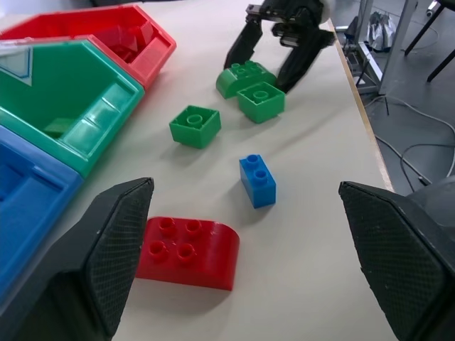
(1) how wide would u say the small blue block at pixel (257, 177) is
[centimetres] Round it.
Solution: The span of the small blue block at pixel (257, 177) from edge to edge is 2 centimetres.
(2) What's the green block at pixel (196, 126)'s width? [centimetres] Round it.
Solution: The real width of the green block at pixel (196, 126) is roughly 4 centimetres.
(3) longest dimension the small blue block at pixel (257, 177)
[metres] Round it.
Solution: Based on the photo, the length of the small blue block at pixel (257, 177) is estimated at 0.04 metres.
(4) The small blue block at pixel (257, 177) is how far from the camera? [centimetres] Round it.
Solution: The camera is separated from the small blue block at pixel (257, 177) by 17 centimetres.
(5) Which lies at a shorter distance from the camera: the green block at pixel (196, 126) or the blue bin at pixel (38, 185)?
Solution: Between the green block at pixel (196, 126) and the blue bin at pixel (38, 185), the one closer to the camera is the blue bin.
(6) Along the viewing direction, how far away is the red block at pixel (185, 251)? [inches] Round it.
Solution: Measured from the camera, the red block at pixel (185, 251) is 6 inches away.
